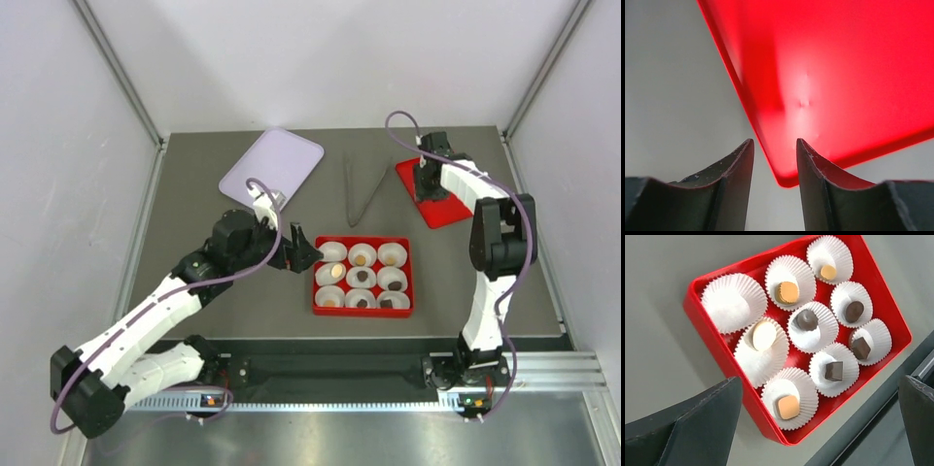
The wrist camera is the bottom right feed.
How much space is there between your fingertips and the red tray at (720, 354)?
0.173m
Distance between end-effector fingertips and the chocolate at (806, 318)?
0.220m
